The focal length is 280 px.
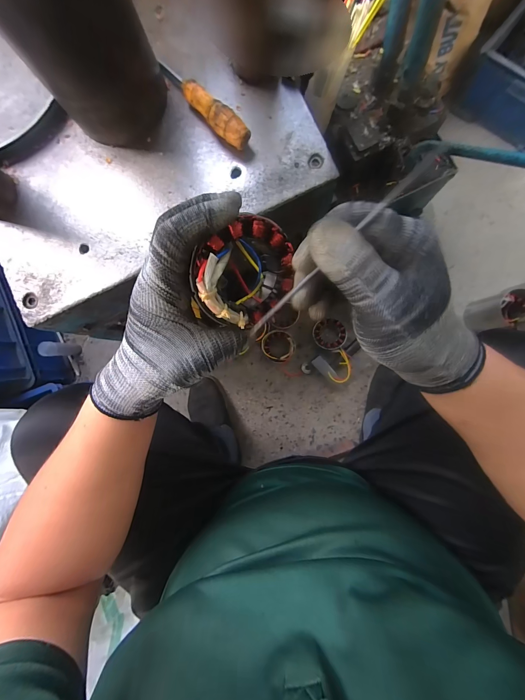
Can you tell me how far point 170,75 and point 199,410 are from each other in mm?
650

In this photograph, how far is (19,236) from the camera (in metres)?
0.368

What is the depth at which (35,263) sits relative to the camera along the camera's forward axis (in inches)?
14.43

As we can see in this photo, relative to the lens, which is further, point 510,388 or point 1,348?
point 1,348

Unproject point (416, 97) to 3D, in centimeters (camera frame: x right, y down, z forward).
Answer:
(23.7, -38.9, 42.6)

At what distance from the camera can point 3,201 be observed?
364 mm

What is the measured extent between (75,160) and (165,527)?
506 mm

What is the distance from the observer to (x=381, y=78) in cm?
40.5

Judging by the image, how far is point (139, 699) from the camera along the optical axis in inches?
7.28

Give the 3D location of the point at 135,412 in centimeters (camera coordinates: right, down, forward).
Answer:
(-10.7, 5.3, 23.4)

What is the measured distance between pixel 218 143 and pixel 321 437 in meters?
0.691

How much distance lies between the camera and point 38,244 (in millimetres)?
367

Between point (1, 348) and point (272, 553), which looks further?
point (1, 348)

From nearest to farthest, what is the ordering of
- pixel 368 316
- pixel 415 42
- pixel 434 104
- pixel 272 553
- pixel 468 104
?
1. pixel 368 316
2. pixel 272 553
3. pixel 415 42
4. pixel 434 104
5. pixel 468 104

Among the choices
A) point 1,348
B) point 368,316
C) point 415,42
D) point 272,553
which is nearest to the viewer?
point 368,316

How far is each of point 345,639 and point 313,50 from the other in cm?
63.3

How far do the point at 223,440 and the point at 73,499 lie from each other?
462mm

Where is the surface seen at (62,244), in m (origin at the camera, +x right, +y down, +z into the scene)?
(-0.268, -0.141, 0.367)

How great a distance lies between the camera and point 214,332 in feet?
0.718

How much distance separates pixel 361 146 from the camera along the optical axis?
437 millimetres

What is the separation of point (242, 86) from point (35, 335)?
29.34 inches

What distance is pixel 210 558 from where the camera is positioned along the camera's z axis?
294 mm

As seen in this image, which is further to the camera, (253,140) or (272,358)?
(272,358)
